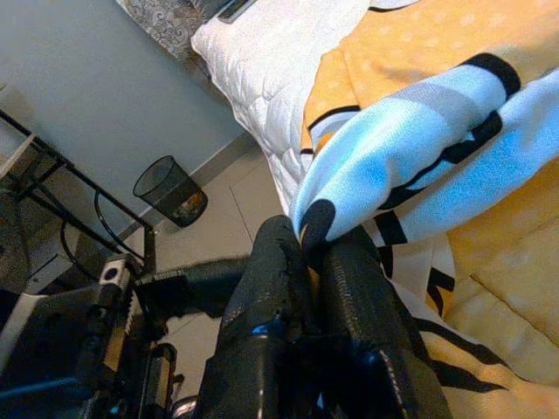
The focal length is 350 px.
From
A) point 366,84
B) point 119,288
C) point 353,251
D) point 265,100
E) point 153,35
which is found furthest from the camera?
point 153,35

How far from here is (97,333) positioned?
0.115m

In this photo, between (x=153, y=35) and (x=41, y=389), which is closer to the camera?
(x=41, y=389)

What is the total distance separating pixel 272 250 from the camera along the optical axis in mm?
71

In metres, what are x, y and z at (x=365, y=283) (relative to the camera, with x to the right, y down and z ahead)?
(0.016, 0.014, 0.064)

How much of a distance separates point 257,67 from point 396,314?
2.142 ft

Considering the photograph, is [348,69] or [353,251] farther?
[348,69]

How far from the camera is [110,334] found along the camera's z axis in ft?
0.391

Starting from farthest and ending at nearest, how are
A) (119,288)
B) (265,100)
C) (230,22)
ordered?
1. (230,22)
2. (265,100)
3. (119,288)

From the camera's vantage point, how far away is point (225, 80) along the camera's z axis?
2.662 ft

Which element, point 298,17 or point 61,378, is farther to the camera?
point 298,17

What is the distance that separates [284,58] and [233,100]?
0.222 m

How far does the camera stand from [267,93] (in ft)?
1.880

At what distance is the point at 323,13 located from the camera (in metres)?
0.581

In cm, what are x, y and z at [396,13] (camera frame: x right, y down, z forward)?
(12.4, -20.3, 36.8)

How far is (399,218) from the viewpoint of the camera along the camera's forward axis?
96 millimetres

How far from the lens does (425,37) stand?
304 millimetres

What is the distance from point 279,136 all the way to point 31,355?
0.427 meters

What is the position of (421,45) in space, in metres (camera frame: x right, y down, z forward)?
(0.123, -0.138, 0.302)

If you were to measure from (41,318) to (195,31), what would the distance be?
124.4 centimetres

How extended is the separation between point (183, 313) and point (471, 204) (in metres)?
0.130

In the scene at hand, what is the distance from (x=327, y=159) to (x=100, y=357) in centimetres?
9.4

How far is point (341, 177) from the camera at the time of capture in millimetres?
74
